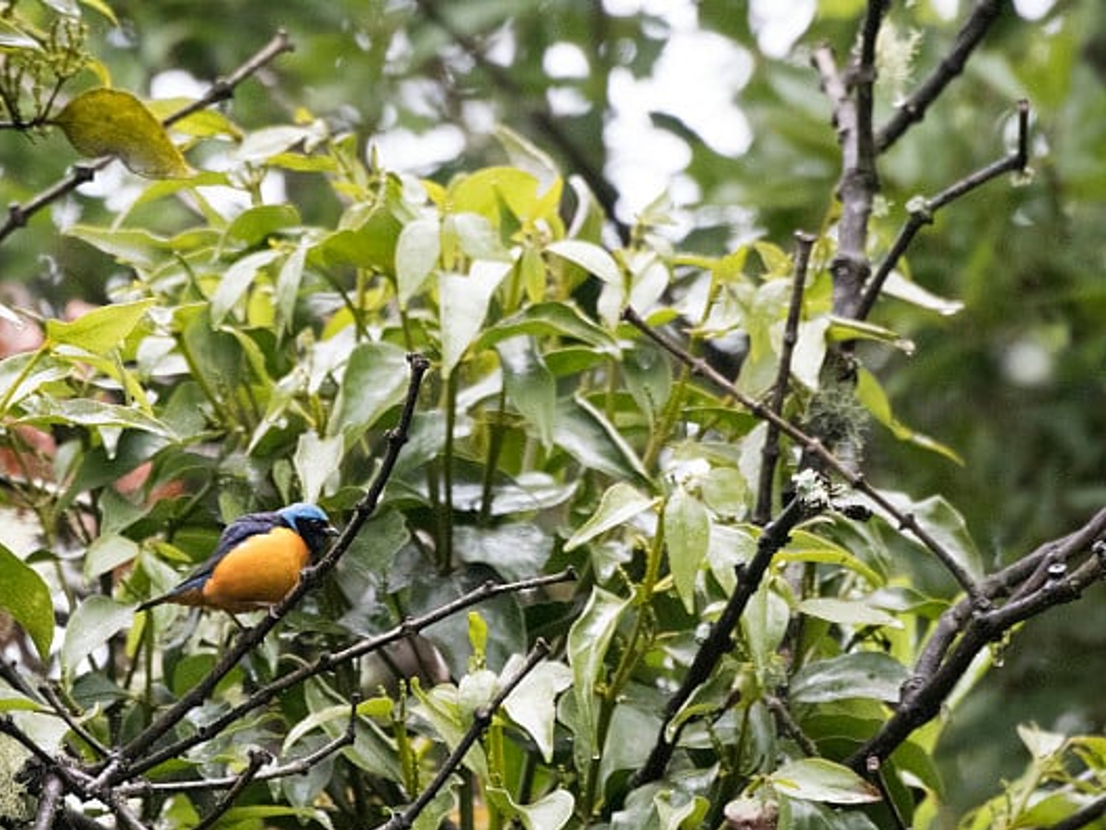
width across the yellow-green leaf located at <120, 133> (meters) = 0.03
the orange and blue bird located at <256, 560> real-world length (meters) = 0.11
the orange and blue bird located at <256, 560> grip opening (meters) = 0.05
